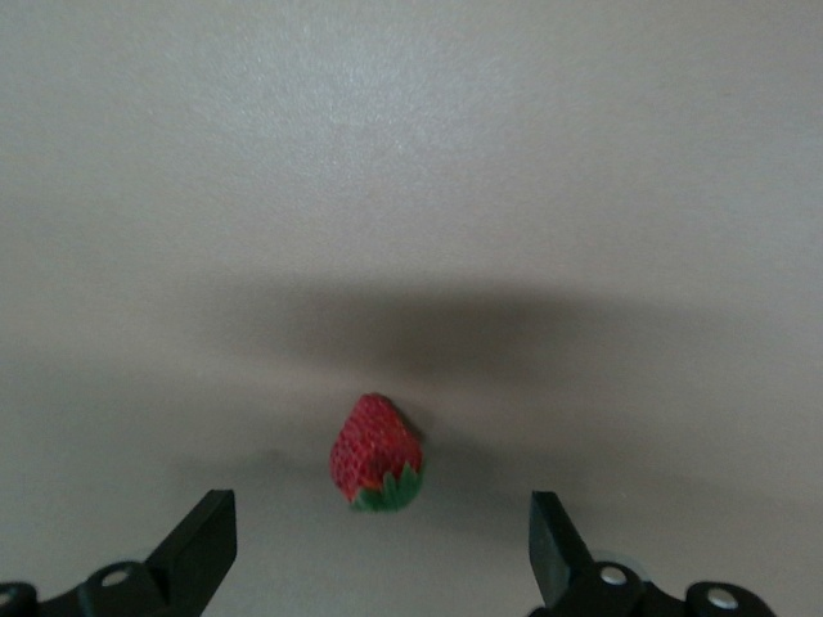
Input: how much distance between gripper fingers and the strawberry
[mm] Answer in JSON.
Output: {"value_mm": 15}
